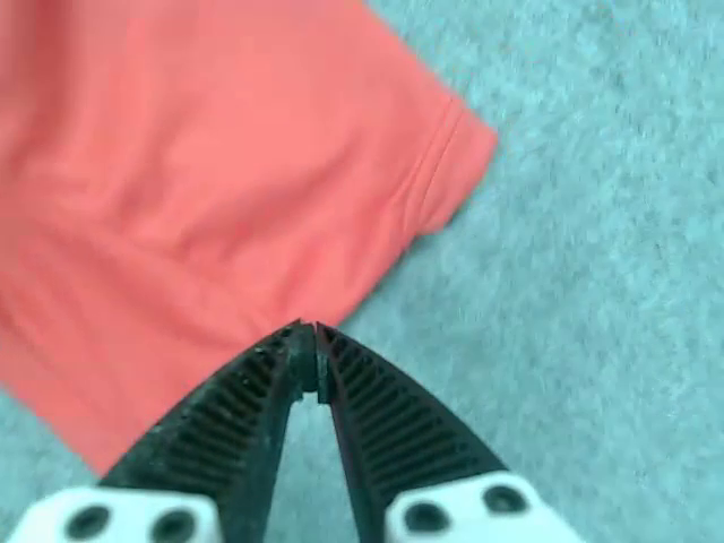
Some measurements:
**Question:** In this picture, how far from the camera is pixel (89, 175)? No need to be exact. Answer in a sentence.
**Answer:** That's 20 cm.

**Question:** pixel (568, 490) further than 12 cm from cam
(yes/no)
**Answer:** yes

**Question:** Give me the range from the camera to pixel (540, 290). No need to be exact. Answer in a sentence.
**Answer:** I'd say 27 cm.

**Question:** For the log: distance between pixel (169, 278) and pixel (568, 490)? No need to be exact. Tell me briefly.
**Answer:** Just about 25 cm.

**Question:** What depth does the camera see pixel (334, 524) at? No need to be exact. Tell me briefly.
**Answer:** About 26 cm from the camera.

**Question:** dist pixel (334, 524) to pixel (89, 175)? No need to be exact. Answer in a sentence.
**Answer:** My estimate is 20 cm.

